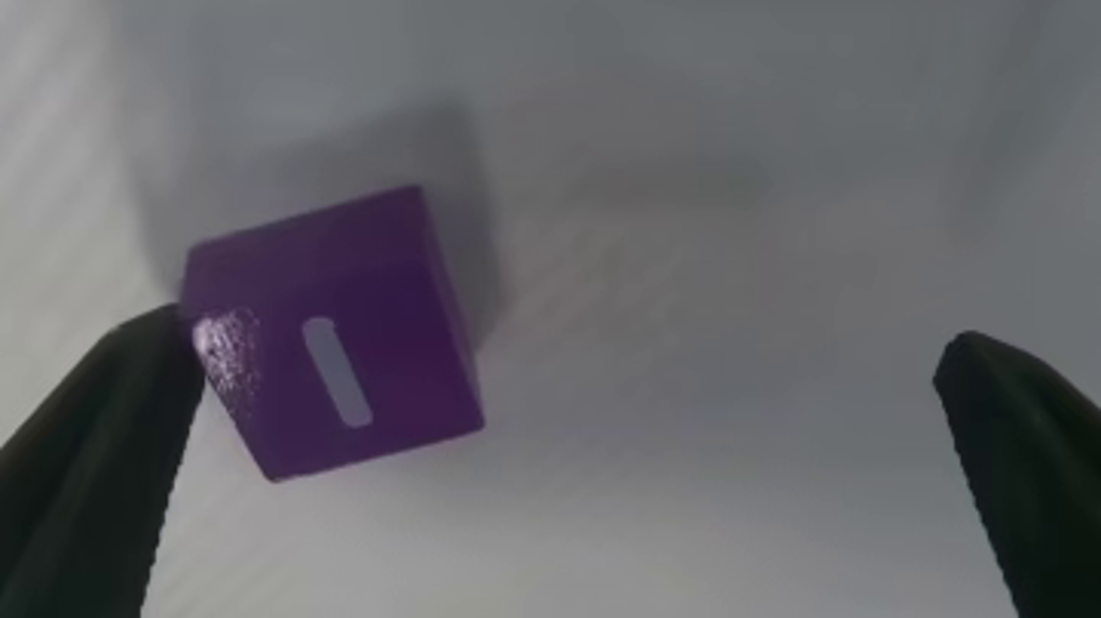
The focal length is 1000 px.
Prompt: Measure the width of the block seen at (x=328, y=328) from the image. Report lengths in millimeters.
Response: It measures about 30 millimeters.

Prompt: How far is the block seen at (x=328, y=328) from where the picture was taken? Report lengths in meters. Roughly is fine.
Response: 0.11 meters.

